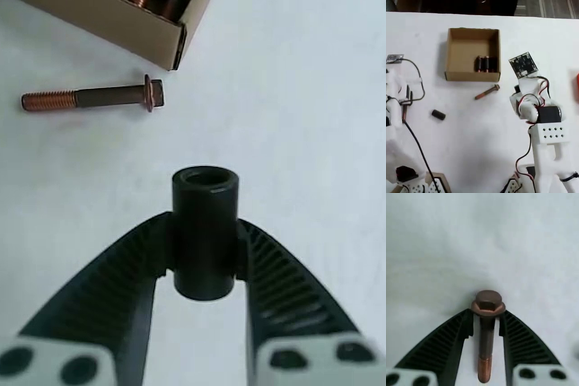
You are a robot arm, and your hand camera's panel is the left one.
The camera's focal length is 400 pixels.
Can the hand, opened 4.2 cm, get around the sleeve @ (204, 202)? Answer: yes
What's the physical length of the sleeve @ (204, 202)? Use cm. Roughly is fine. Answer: The span of the sleeve @ (204, 202) along its longest direction is 4 cm.
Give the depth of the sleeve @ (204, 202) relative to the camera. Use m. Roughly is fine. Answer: The distance between the lens and the sleeve @ (204, 202) is 0.12 m.
